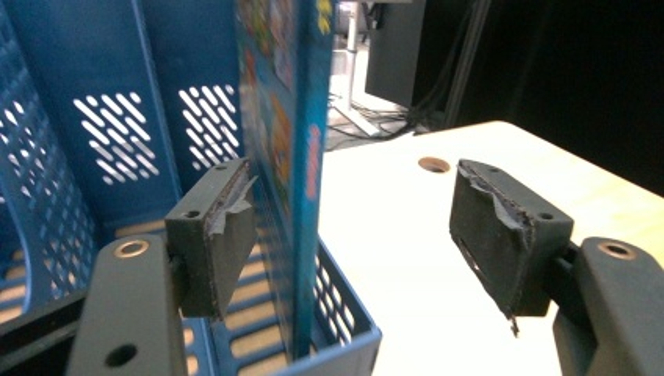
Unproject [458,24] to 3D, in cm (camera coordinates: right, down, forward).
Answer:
(59.3, -77.2, 159.2)

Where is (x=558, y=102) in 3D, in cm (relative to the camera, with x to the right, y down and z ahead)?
(88.3, -33.4, 131.6)

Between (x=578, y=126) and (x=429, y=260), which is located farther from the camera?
(x=578, y=126)

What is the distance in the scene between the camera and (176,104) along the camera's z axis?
0.314 meters

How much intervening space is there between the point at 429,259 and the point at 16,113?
350 mm

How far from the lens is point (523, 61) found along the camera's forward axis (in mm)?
1384

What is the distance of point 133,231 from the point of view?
1.135ft

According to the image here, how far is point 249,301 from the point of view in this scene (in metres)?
0.288

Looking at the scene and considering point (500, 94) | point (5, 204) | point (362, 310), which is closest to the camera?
point (362, 310)

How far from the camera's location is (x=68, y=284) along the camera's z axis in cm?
23.8

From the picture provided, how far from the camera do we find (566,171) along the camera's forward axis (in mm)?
510

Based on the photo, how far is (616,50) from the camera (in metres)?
1.094

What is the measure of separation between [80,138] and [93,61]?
0.070 metres

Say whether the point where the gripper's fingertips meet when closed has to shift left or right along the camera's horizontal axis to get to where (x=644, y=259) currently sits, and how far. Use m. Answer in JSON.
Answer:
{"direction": "right", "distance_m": 0.050}

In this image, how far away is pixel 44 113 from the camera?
0.260m

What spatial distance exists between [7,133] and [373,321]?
240mm

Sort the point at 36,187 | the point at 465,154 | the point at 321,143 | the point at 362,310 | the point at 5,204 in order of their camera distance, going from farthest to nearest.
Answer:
the point at 465,154 → the point at 5,204 → the point at 36,187 → the point at 362,310 → the point at 321,143

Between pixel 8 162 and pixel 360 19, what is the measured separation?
2.092 meters

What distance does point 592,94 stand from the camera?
1.192 meters

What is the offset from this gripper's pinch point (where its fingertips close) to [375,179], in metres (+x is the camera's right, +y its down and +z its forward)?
(0.048, -0.014, 0.351)

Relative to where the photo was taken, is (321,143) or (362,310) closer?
(321,143)

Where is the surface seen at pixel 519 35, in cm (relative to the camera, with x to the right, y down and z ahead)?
(75.6, -61.8, 136.3)

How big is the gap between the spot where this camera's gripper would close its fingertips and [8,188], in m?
0.198

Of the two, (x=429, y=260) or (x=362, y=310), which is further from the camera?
(x=429, y=260)

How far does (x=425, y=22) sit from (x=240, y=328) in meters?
1.675

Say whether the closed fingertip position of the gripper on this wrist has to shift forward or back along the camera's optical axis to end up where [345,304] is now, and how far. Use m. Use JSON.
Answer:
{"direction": "forward", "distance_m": 0.096}

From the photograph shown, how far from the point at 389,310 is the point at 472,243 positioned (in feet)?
0.706
